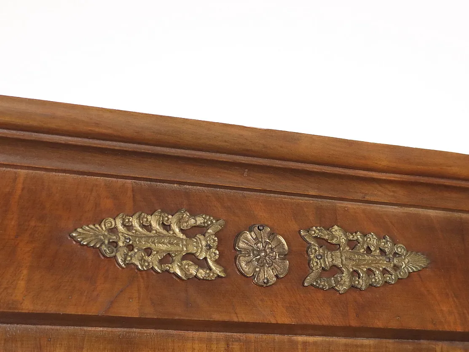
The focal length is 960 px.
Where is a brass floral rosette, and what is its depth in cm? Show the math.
Position in the image: (261, 254)
Opposite edges: (249, 227), (274, 282)
Size in pixels = sqrt((274 - 249)**2 + (282 - 227)**2) = 60 px
True size ~ 4.2 cm
Depth = focal length * true size / size in pixels = 960 * 4.2 / 60 = 67.2 cm
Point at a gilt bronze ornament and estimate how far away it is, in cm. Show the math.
Position in the image: (157, 242)
Opposite edges: (71, 232), (217, 250)
Size in pixels = sqrt((217 - 71)**2 + (250 - 232)**2) = 147 px
True size ~ 9.8 cm
Depth = focal length * true size / size in pixels = 960 * 9.8 / 147 = 64.0 cm
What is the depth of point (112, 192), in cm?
64.4
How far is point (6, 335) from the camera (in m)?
0.614
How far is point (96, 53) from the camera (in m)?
0.734
